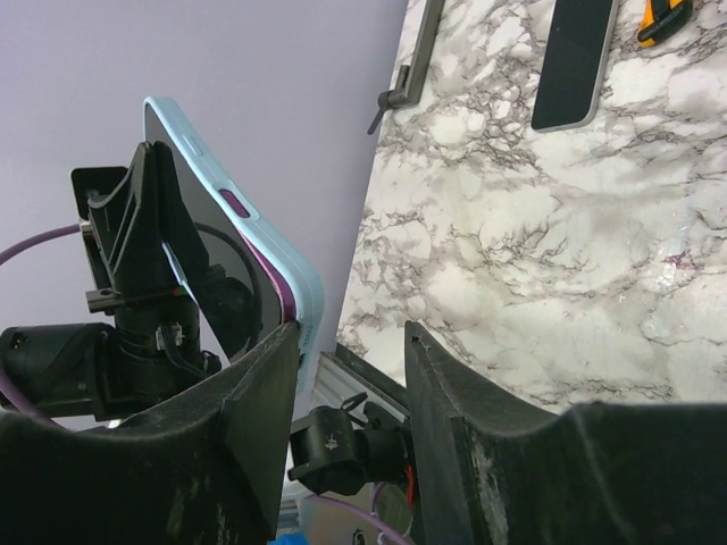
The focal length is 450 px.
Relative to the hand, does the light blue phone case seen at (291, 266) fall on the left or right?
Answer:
Pretty sure it's left.
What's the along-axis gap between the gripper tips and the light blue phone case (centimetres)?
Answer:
1.8 centimeters ahead.
